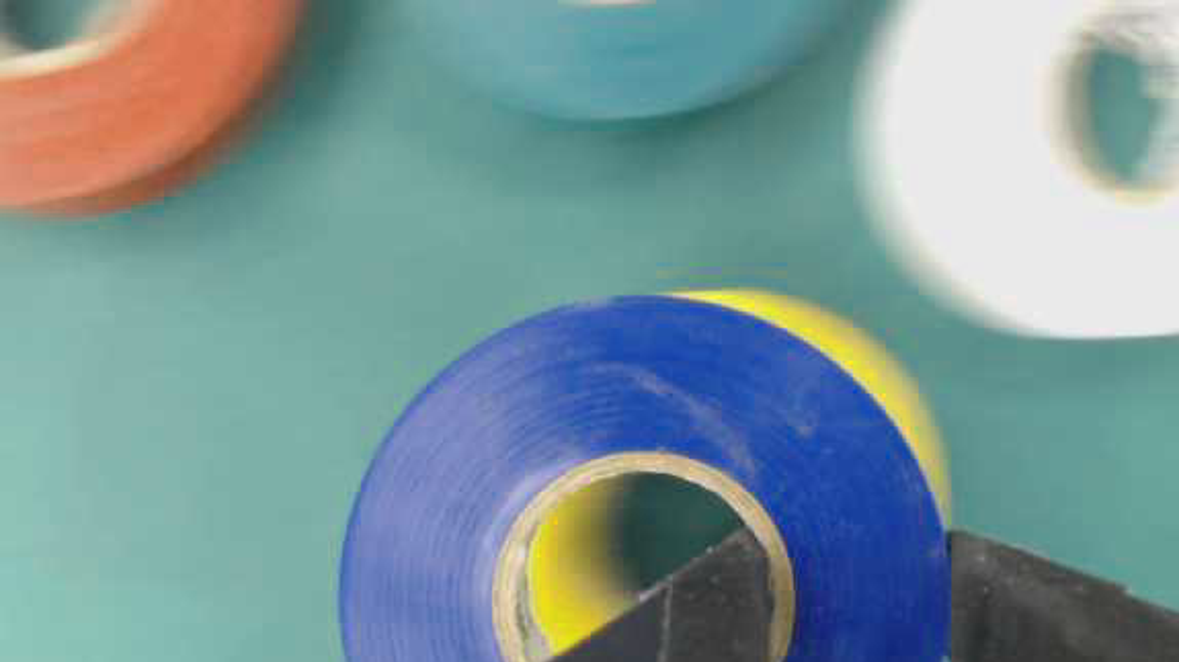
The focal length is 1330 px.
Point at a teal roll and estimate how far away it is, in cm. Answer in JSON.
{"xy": [616, 44], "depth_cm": 20.5}
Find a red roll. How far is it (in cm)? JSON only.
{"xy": [122, 93], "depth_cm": 19.9}
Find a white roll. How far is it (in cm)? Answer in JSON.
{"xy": [1085, 164], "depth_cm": 22.6}
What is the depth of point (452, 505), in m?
0.154
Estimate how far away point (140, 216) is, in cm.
21.8
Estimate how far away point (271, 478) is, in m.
0.224
